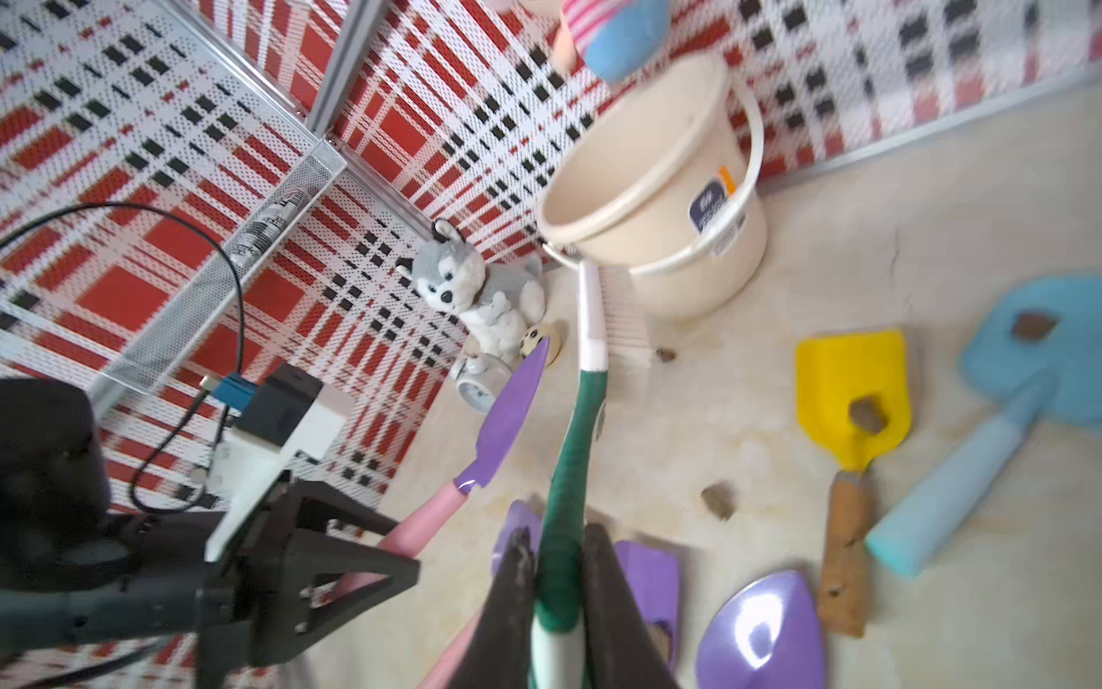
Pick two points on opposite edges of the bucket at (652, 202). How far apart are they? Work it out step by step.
True span ≈ 23.0 cm
Edges: (590, 130), (766, 232)
Apparent span = √((766 - 590)² + (232 - 130)²) = 203 px
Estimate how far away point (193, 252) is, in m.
0.614
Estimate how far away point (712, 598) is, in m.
0.282
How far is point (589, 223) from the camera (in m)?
0.332
